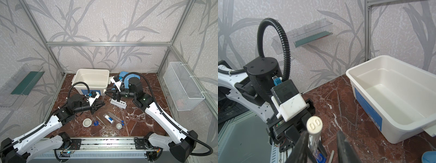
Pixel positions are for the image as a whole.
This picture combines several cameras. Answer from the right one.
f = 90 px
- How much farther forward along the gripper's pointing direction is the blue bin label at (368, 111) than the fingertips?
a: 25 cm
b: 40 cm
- a
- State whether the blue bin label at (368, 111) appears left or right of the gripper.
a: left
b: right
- b
